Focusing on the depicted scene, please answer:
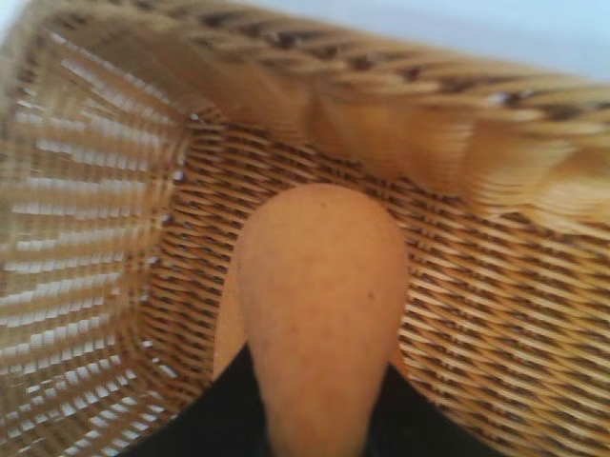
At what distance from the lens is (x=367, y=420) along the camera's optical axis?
74mm

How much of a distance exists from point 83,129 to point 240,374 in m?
0.141

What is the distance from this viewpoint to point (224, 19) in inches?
5.62

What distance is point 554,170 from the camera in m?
0.140

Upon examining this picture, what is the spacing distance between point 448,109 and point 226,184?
0.399 ft

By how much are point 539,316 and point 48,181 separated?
19.1 centimetres

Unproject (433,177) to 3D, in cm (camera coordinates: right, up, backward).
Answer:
(4.6, 1.5, -18.1)

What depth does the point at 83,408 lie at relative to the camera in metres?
0.206

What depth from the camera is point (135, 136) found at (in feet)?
0.687

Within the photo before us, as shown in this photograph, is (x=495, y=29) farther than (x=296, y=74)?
Yes

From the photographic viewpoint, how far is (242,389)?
8.2 centimetres

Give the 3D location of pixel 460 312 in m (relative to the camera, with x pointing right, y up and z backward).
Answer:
(0.060, -0.038, -0.193)

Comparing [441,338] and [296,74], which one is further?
[441,338]

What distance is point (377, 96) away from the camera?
13.4 centimetres

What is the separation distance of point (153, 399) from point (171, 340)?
0.086 ft

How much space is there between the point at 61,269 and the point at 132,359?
0.190 ft

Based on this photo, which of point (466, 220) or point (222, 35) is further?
point (466, 220)

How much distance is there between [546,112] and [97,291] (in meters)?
0.190

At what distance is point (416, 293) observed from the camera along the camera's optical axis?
196 millimetres

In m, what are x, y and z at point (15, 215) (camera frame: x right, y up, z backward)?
(-0.106, 0.001, -0.179)

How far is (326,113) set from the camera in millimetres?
163
